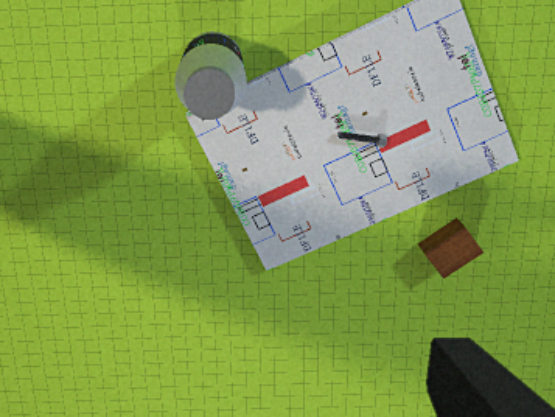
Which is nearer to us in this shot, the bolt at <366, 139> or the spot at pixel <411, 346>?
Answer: bolt at <366, 139>
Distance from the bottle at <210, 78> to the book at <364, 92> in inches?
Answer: 6.8
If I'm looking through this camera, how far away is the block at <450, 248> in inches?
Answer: 21.2
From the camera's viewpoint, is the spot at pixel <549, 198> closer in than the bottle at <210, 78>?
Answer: No.
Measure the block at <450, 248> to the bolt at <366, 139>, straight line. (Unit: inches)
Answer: 4.6
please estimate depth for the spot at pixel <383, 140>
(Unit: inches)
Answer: 19.8
